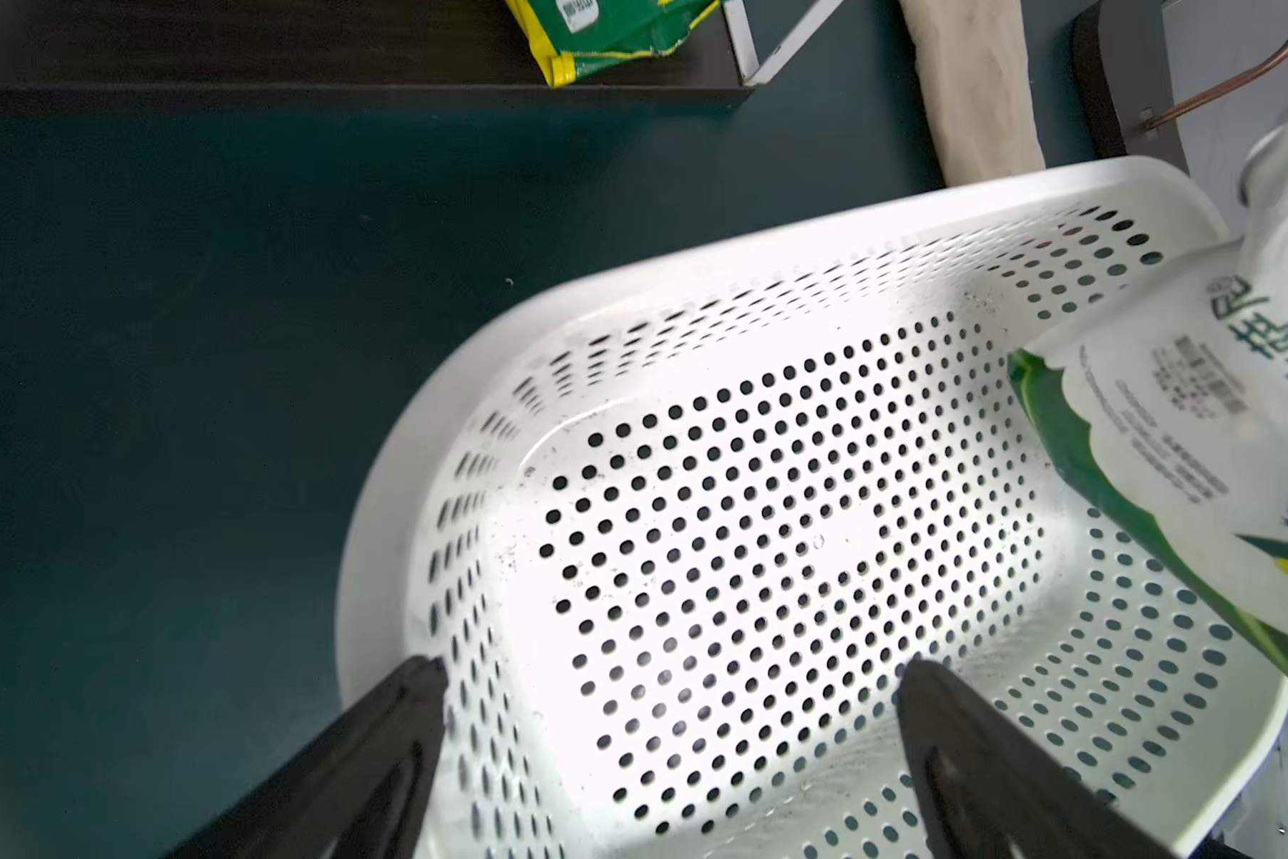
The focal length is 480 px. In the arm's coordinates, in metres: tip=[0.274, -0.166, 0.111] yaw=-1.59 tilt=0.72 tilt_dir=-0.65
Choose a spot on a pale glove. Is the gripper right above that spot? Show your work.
Pale glove: at (974, 81)
Going straight down, the gripper lands at: (554, 583)
Offset right in the image ≈ 0.255 m
Offset up in the image ≈ 0.265 m
Image right, in the arm's axes = (cos(yaw), sin(yaw)) = (cos(-1.59), sin(-1.59)) = (-0.019, -1.000)
Image up, in the arm's axes = (-sin(yaw), cos(yaw)) = (1.000, -0.019)
Move = offset right · image right + offset up · image up = 0.255 · (-0.019, -1.000) + 0.265 · (1.000, -0.019) = (0.260, -0.260) m
New position = tip + move = (0.274, -0.166) + (0.260, -0.260) = (0.534, -0.426) m
Length of the move = √(0.260² + (-0.260)²) = 0.368 m
Lined up (within 0.02 m)? 0.368 ≥ 0.02, so no
